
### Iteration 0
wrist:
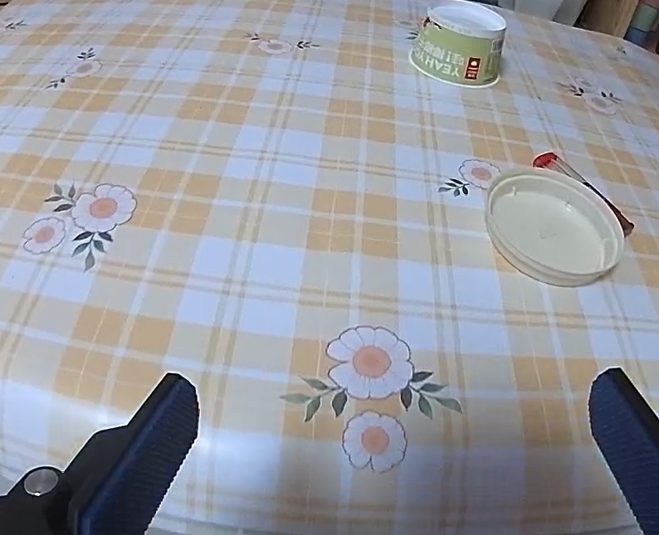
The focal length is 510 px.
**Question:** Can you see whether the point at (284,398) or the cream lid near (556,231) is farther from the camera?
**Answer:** It's the cream lid near (556,231).

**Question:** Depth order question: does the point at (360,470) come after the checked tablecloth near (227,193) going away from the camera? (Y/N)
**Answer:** N.


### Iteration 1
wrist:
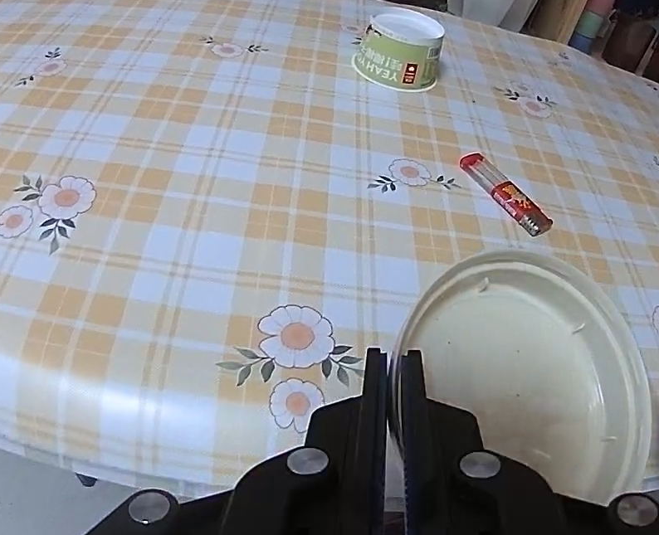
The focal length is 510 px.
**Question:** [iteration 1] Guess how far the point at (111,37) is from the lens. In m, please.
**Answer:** Its depth is about 0.433 m.

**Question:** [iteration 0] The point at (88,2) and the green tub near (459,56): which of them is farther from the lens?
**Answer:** Farther: the point at (88,2)

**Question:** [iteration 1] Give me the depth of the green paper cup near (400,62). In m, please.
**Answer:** 0.429 m.

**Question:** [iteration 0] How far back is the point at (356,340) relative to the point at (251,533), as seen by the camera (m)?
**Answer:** The point at (356,340) is farther by 0.041 m.

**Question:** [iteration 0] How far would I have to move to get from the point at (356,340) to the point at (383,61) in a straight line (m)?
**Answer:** They're about 0.282 m apart.

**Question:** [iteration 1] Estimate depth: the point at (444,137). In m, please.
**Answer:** 0.408 m, roughly.

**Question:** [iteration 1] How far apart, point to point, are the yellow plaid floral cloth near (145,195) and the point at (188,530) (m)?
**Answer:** roughly 0.273 m

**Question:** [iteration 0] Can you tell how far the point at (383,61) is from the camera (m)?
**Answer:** Close to 0.419 m.

